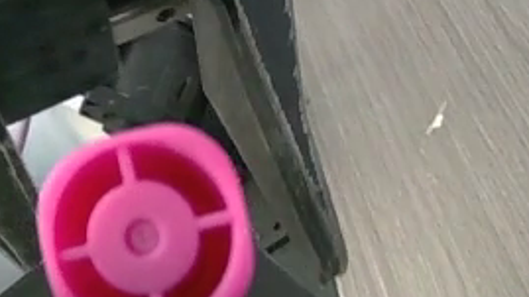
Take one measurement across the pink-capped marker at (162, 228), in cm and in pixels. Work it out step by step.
Physical size: about 1.8 cm
Edges: (50, 286), (241, 188)
Size in pixels = sqrt((241 - 50)^2 + (286 - 188)^2) = 215 px
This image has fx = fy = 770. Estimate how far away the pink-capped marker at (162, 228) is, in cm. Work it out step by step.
Depth = focal length * physical size / size in pixels = 770 * 1.8 / 215 = 6.4 cm
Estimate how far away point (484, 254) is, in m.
0.41
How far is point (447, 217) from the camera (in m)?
0.43
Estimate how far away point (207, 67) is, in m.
0.20
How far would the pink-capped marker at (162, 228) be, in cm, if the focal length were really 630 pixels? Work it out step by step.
Depth = focal length * physical size / size in pixels = 630 * 1.8 / 215 = 5.3 cm
